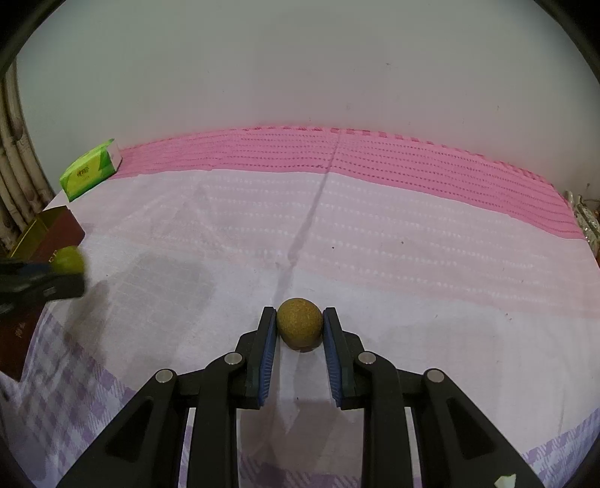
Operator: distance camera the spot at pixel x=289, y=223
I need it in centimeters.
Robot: 18.5 cm
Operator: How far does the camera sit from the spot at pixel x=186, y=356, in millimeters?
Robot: 117 mm
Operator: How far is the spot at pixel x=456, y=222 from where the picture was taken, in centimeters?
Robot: 17.9 cm
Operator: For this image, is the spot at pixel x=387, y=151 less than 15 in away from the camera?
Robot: yes
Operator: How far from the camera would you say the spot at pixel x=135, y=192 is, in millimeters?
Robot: 254 mm
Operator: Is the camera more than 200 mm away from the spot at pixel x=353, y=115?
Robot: yes
